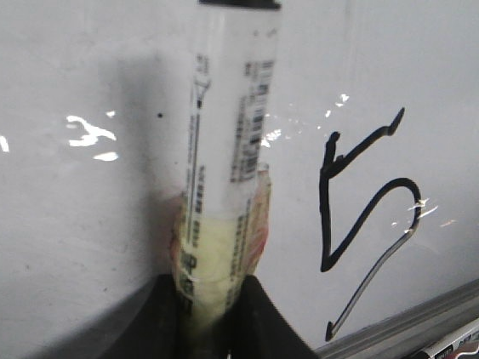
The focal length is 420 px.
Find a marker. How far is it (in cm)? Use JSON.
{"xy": [236, 30], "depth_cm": 7.5}
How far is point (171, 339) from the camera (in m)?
0.085
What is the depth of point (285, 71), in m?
0.132
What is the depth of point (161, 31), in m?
0.111
